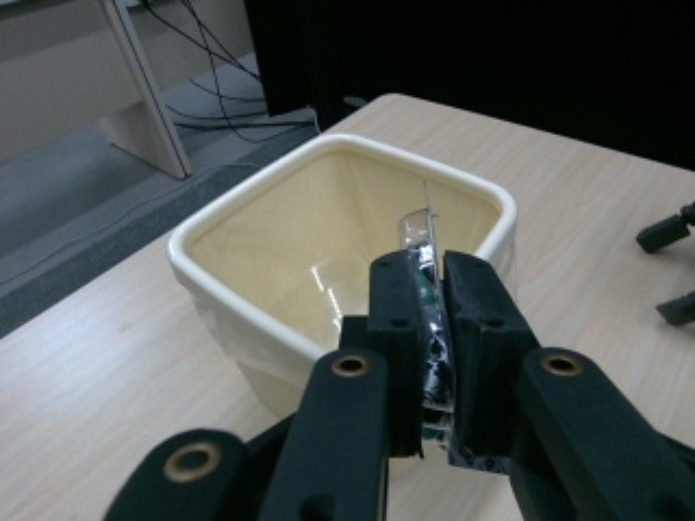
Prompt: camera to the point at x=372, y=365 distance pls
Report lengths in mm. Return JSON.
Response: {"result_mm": 72}

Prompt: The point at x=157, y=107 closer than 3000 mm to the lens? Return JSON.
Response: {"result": true}

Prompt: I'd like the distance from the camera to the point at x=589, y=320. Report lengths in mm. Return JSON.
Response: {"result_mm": 377}

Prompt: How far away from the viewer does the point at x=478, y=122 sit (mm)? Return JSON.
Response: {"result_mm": 624}

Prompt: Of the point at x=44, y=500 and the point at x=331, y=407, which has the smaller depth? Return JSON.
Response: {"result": "point at x=331, y=407"}

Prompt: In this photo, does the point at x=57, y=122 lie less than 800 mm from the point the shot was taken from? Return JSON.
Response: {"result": false}

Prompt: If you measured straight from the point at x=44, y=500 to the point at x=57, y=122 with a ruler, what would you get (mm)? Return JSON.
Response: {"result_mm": 1457}

